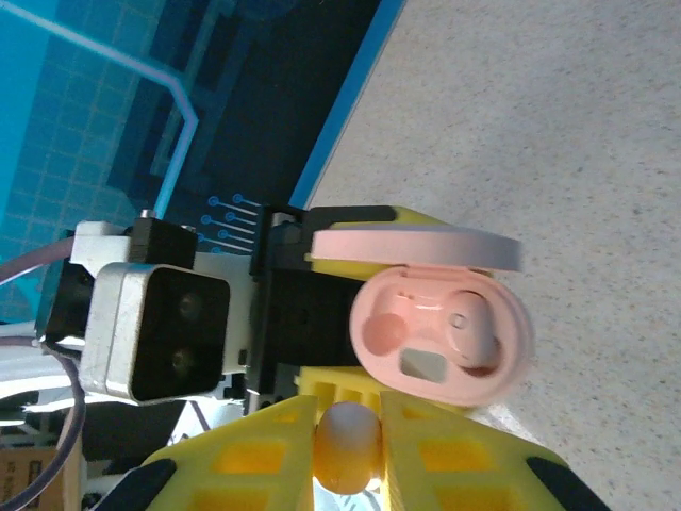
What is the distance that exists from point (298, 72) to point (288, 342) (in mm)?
637

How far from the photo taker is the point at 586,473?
1.061ft

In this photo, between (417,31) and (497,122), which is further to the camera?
(417,31)

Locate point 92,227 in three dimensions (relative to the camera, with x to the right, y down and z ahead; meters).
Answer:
(-0.091, -0.012, 0.151)

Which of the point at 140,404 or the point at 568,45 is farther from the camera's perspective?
the point at 568,45

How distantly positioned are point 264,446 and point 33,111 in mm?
680

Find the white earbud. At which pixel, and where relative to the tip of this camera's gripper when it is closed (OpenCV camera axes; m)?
[348,454], offset (0.000, 0.004, -0.011)

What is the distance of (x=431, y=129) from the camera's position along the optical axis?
0.54 m

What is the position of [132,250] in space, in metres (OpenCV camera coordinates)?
(-0.070, -0.003, 0.139)

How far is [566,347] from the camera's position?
35.5 cm

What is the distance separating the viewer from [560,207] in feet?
1.27

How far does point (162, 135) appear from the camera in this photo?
2.132ft

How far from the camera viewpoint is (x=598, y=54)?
388 mm

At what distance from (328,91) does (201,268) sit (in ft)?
2.11

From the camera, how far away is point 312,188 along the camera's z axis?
0.75 meters

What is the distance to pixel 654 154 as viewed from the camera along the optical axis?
334 millimetres

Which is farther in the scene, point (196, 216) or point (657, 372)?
point (196, 216)

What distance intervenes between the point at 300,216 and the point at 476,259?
111mm
